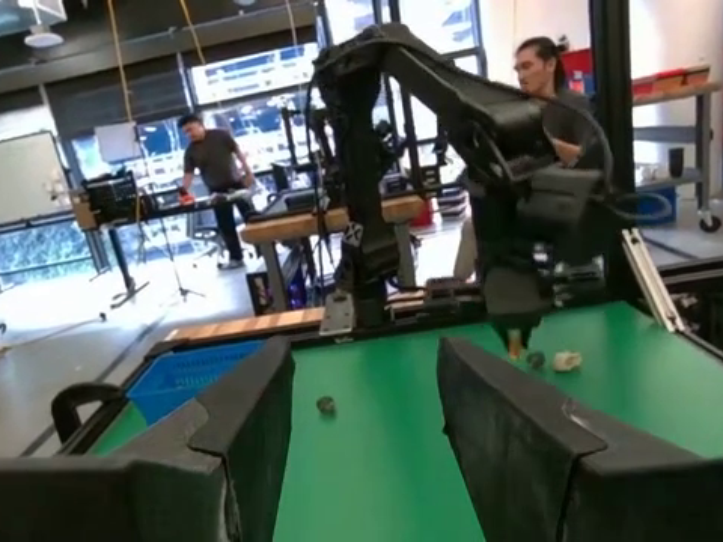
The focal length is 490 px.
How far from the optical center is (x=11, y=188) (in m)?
4.021

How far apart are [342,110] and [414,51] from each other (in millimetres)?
120

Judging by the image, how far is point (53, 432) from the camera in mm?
2160

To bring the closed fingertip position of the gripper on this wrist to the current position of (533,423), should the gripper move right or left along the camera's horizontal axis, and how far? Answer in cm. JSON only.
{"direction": "right", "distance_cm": 2.3}

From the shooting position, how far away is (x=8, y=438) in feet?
7.076

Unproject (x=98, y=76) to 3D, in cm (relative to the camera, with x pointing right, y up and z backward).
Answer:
(-227.1, 168.7, -402.1)

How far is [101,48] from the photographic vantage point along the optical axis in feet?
12.983

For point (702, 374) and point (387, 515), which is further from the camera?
point (702, 374)

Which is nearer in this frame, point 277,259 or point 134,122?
point 277,259

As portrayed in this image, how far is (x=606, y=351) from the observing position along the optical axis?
23.64 inches

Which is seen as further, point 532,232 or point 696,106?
point 696,106

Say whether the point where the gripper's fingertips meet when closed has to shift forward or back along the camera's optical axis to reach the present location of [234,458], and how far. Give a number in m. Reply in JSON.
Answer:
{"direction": "back", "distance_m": 0.048}

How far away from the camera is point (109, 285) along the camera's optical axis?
4.140 metres

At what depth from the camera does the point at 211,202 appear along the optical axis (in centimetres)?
353.1

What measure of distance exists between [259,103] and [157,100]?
2.916ft

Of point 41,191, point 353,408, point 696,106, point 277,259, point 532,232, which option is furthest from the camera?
point 41,191

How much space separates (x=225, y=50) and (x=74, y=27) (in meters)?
1.274

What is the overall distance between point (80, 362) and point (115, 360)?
271 mm

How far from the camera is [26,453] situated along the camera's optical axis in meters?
2.024

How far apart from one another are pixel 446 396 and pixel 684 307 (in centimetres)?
76.1

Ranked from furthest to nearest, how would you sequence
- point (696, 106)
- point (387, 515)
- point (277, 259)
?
point (696, 106)
point (277, 259)
point (387, 515)

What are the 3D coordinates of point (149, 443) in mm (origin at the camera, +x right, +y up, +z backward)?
(-27, -22, -59)

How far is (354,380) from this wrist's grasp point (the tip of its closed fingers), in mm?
538

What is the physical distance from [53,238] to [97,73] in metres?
1.507

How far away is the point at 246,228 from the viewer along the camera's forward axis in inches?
77.10

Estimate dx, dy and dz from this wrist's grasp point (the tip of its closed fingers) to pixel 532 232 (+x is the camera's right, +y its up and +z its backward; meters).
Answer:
(0.162, 0.057, -0.373)

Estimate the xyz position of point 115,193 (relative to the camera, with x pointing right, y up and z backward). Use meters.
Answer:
(-1.876, 0.591, -3.560)
